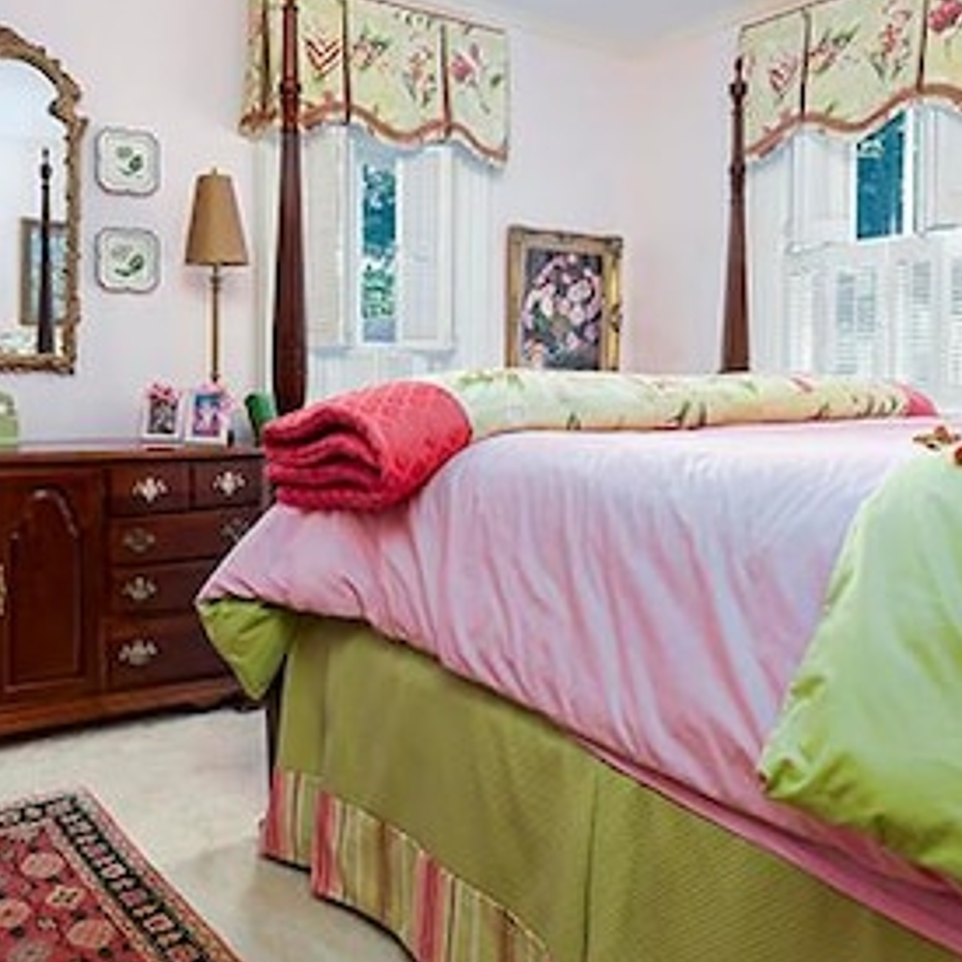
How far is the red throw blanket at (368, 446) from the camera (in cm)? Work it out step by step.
Edge pixels: (267, 479), (472, 426)
Real size ~ 34.7 cm
Size in the image = sqrt((472 - 267)**2 + (479 - 426)**2) = 212 px
Focal length ~ 1130 px
Distance = focal length * real size / size in the image = 1130 * 34.7 / 212 = 185.0 cm
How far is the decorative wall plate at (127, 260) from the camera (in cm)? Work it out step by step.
Edge pixels: (92, 261), (162, 261)
Real size ~ 23.1 cm
Size in the image = 162 - 92 = 70 px
Distance = focal length * real size / size in the image = 1130 * 23.1 / 70 = 372.9 cm
